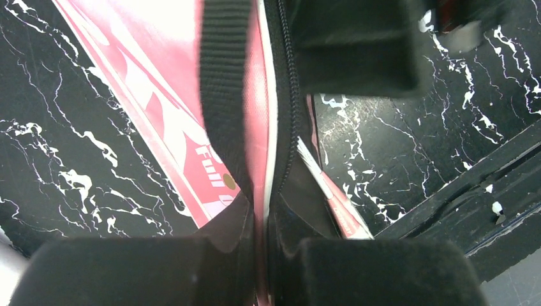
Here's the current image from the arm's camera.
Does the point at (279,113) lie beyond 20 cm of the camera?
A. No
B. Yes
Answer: A
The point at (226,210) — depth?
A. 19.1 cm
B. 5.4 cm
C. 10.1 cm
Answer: C
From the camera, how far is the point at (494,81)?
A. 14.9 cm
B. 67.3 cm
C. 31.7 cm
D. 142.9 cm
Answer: C
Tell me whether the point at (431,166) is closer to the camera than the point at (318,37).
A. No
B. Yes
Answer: A
